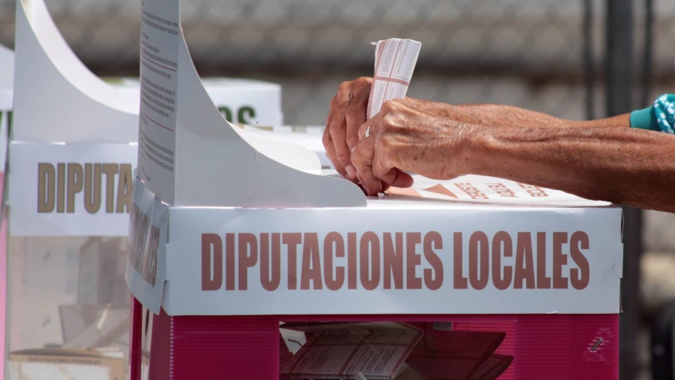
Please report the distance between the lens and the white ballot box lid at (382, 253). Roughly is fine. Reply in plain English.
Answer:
Maybe 45 inches.
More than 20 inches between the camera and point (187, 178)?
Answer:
Yep.
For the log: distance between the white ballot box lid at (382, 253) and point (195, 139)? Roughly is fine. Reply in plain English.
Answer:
The distance is about 7 inches.
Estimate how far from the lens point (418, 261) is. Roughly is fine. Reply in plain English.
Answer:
Close to 45 inches.
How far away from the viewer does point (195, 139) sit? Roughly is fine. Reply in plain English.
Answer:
Around 44 inches.
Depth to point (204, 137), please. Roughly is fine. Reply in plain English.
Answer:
That's 44 inches.
